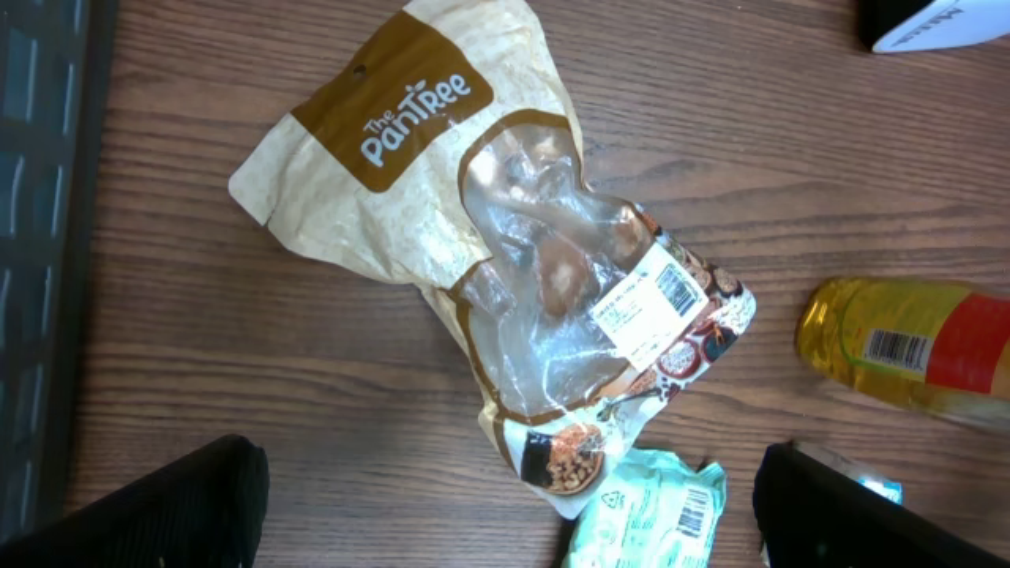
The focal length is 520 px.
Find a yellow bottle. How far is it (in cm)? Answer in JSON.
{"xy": [906, 338], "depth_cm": 22.9}
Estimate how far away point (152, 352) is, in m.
0.234
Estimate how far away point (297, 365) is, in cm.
24.6
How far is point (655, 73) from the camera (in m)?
0.266
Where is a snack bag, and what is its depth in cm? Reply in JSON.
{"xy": [412, 182], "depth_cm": 20.0}
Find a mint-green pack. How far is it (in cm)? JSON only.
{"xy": [654, 510], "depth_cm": 25.9}
